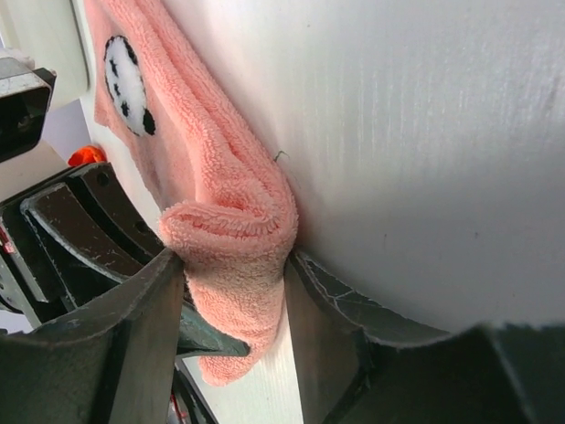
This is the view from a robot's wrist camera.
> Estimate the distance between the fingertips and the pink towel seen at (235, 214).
0.8 inches
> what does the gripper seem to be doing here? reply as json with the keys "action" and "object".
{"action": "gripping or handling", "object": "pink cloth"}
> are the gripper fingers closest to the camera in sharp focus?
no, they look blurry compared with the cloth.
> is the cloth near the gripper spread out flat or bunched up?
bunched and folded
